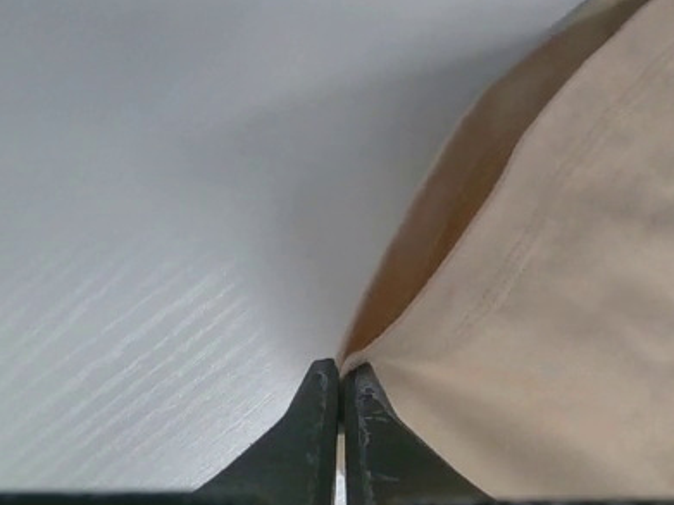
Question: Am I right that the point at (664, 205) is closer to the camera than the point at (107, 221), or not?
Answer: No.

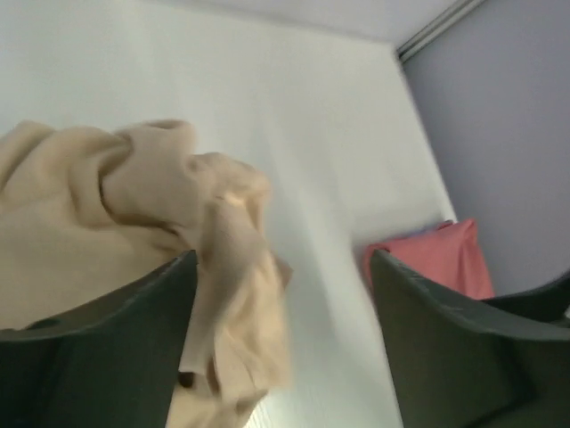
Question: Am I right that the point at (134, 40) is closer to the camera than the point at (558, 183), or not?
Answer: Yes.

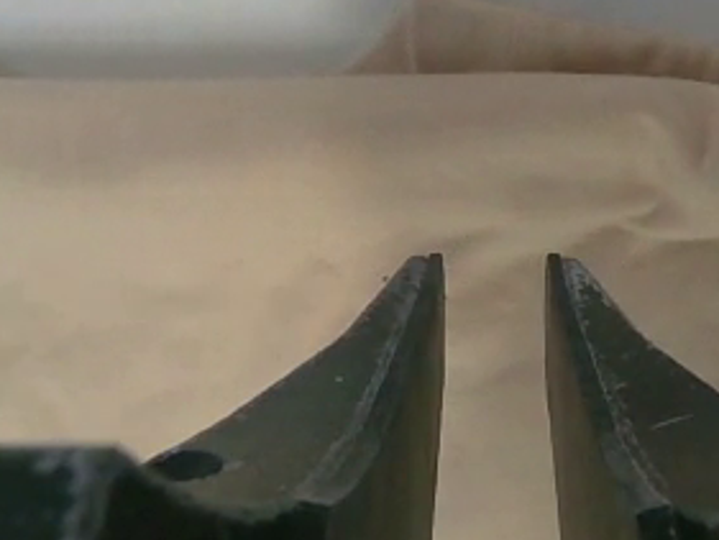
Question: Am I right that the point at (11, 246) is closer to the camera than the point at (438, 39), or not?
Answer: No.

